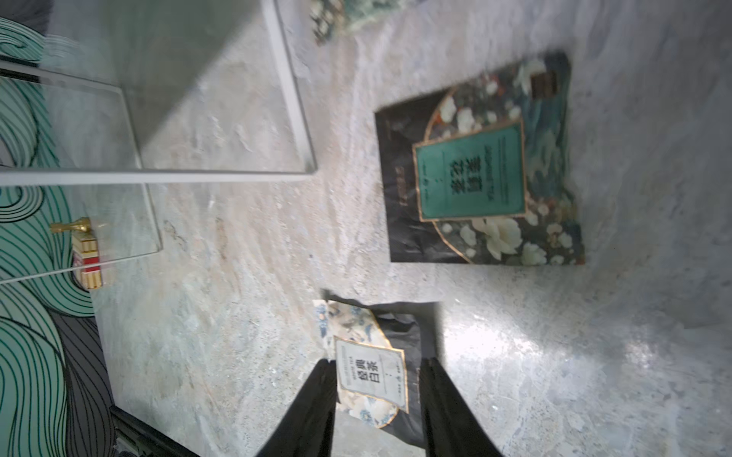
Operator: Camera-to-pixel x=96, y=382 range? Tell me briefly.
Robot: It's roughly 567 millimetres from the lens.
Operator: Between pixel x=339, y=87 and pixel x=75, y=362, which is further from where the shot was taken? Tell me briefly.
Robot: It would be pixel x=75, y=362.
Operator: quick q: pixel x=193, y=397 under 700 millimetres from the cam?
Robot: yes
